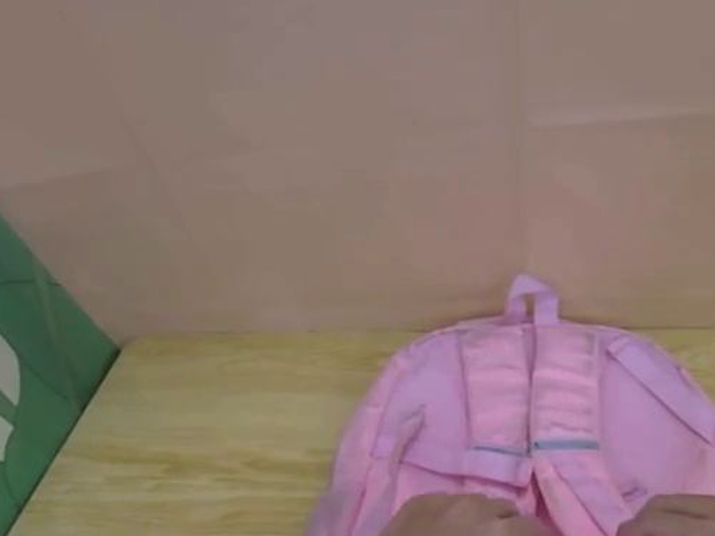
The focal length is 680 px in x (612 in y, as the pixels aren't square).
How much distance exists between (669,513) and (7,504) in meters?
0.59

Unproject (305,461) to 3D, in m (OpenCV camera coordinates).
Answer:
(-0.050, 0.209, 0.649)

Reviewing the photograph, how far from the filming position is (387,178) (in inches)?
24.62

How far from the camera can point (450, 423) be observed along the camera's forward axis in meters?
0.60

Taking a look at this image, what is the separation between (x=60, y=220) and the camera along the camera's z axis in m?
0.70

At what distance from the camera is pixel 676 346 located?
2.289ft

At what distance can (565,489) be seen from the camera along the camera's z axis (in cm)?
49.7

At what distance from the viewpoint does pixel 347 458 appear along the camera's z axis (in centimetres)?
59.5

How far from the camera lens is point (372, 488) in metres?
0.56

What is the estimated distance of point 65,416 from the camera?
29.52 inches

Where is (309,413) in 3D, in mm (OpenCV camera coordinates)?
(-49, 167, 695)

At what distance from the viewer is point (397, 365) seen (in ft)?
2.20

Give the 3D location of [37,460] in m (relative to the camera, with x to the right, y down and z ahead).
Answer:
(-0.328, 0.220, 0.694)

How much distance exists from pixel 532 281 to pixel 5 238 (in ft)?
1.71

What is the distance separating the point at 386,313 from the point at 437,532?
0.39 metres
